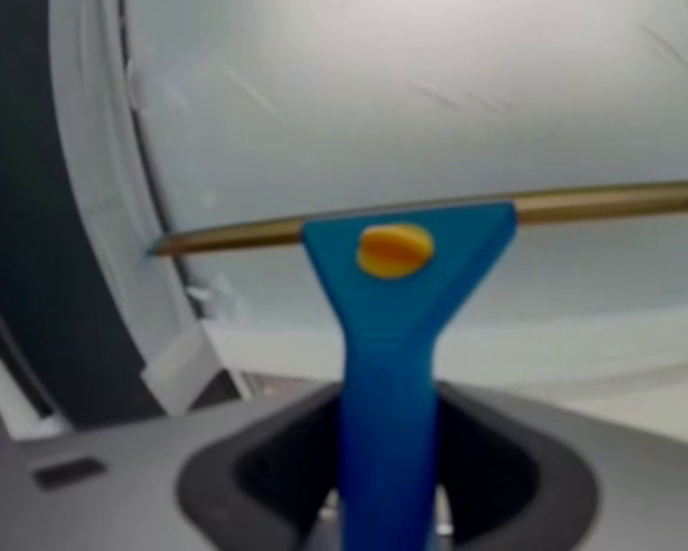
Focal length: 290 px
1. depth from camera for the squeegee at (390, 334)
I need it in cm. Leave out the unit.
10.6
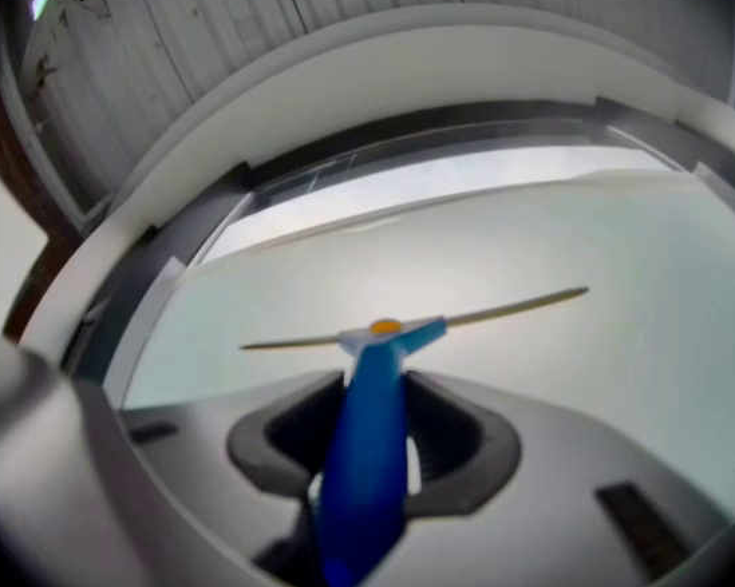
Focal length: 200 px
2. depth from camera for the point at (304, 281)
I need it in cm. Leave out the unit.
26.7
